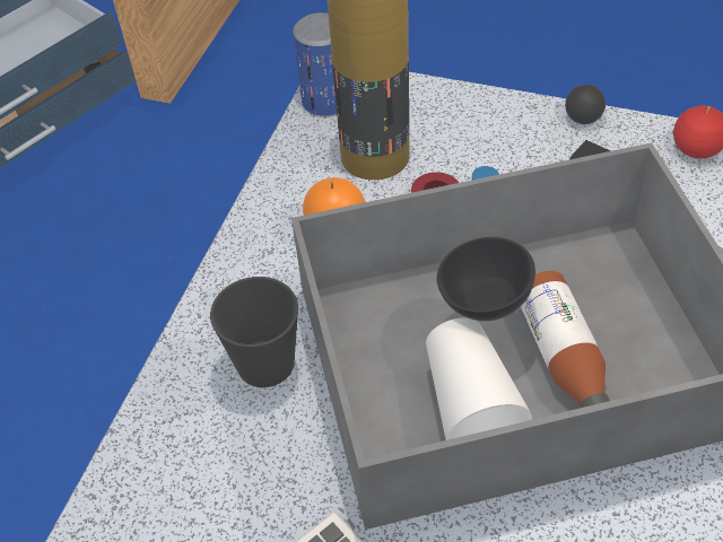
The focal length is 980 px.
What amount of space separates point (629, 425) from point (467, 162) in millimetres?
452

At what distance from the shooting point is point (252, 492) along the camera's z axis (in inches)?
37.28

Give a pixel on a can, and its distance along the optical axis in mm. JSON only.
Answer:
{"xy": [315, 64], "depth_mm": 1222}

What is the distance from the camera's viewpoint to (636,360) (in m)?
1.020

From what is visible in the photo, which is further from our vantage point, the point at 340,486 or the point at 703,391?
the point at 340,486

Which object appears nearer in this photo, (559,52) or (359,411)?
(359,411)

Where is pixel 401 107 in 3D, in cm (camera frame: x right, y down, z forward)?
(4.7, -19.1, 114.3)

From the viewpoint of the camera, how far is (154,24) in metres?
2.160

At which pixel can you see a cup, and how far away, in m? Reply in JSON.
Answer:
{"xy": [471, 381], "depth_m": 0.918}

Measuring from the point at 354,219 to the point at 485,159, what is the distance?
0.270m

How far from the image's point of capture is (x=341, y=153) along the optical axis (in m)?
1.215

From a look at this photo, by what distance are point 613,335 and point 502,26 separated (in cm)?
157.0

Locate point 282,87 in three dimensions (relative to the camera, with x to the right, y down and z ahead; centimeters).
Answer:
(-18.8, -44.0, 234.0)

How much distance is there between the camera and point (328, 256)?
1064 mm

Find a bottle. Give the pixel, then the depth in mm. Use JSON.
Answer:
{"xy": [565, 340], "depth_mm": 976}

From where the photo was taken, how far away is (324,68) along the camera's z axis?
1226 millimetres

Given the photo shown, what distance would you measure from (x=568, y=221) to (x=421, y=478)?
1.293 feet

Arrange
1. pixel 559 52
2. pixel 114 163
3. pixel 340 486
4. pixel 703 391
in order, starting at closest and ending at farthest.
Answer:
pixel 703 391
pixel 340 486
pixel 114 163
pixel 559 52

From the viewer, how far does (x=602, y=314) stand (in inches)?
41.74

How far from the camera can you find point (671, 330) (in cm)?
104.3
